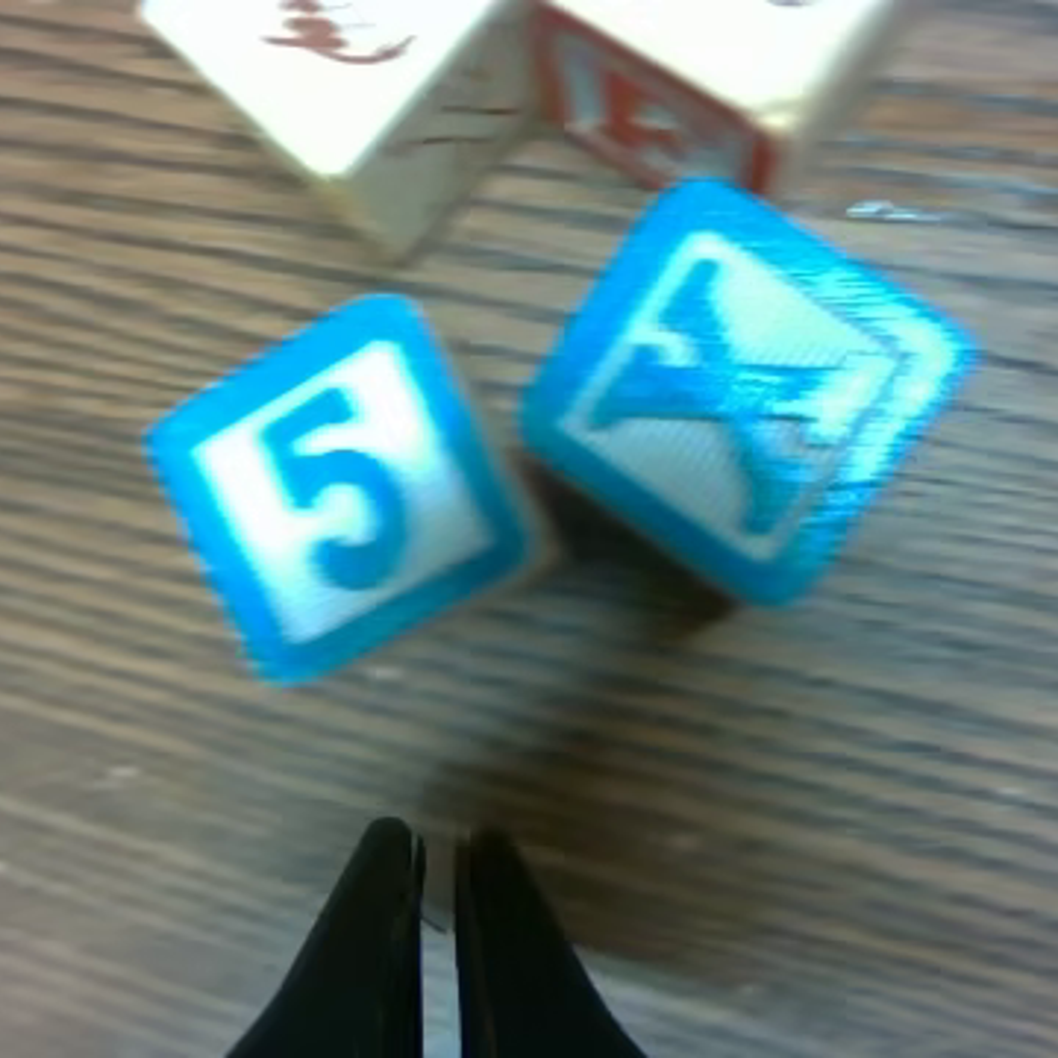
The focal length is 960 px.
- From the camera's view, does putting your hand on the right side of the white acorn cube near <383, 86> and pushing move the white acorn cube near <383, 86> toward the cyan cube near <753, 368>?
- no
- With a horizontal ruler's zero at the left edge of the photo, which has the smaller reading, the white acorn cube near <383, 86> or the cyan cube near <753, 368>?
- the white acorn cube
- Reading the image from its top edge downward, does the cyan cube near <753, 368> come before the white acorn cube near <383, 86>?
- no
